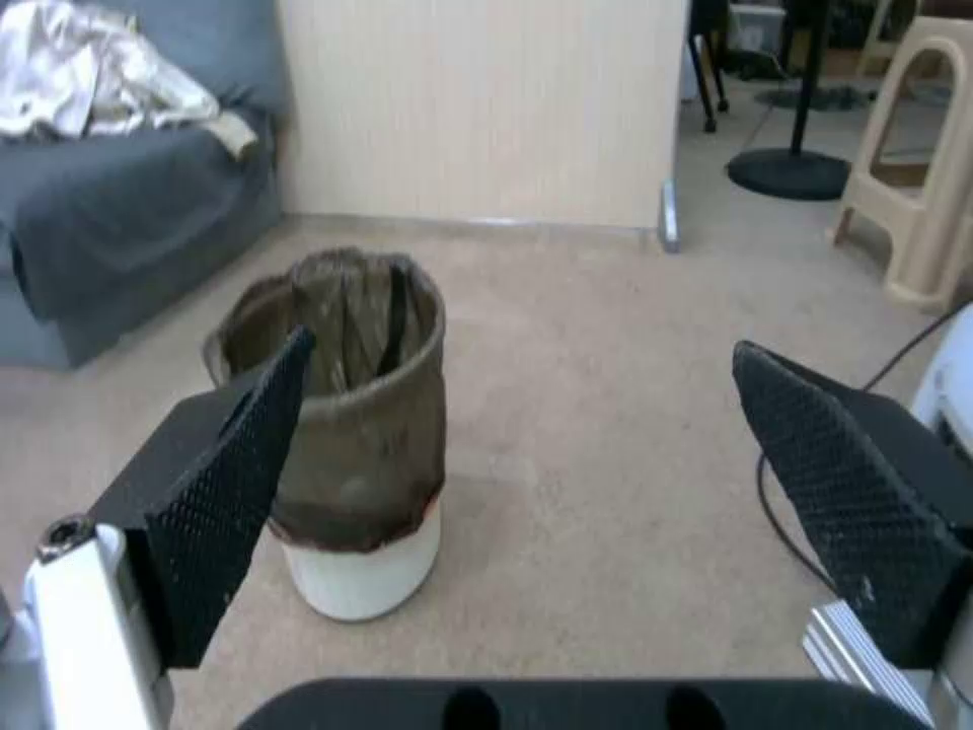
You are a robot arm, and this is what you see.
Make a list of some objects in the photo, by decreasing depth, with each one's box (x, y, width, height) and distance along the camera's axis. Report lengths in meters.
beige plastic stool: [856, 0, 66, 78]; 3.210 m
black round stand base: [755, 85, 115, 27]; 2.638 m
black round stand base: [727, 149, 122, 52]; 1.635 m
beige partition panel: [279, 0, 407, 228]; 1.354 m
gray cushion: [99, 0, 189, 117]; 1.302 m
white cloth: [0, 0, 256, 155]; 1.132 m
beige plastic stool: [834, 16, 139, 293]; 1.025 m
gray sofa: [0, 0, 287, 368]; 0.967 m
gray cushion: [0, 111, 271, 208]; 0.933 m
trash can: [203, 248, 243, 372]; 0.496 m

